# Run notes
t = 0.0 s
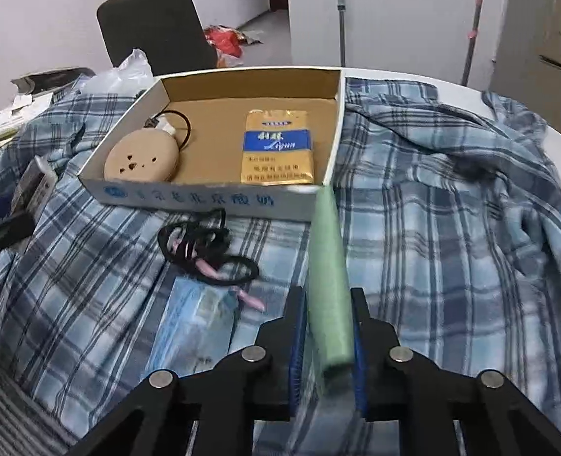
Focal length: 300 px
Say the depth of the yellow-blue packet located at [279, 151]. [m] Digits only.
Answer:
0.224
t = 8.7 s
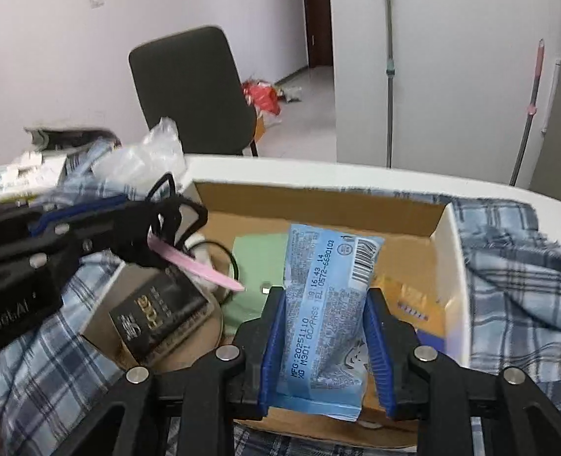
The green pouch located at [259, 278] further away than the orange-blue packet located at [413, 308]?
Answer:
Yes.
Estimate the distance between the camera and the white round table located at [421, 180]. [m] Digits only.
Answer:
0.317
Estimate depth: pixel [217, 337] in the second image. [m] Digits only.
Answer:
0.190
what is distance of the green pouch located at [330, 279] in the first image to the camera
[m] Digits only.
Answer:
0.115
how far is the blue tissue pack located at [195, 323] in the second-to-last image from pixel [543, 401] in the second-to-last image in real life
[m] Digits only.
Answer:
0.211
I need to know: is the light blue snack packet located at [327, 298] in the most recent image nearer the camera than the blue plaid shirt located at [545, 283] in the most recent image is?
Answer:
Yes.
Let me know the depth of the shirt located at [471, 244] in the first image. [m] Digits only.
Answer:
0.187
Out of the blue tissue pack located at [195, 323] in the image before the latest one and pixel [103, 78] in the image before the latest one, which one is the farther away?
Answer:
pixel [103, 78] in the image before the latest one
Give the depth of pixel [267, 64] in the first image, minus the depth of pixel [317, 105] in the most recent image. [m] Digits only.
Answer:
-0.394
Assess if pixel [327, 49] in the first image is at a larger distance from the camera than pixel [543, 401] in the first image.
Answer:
Yes.
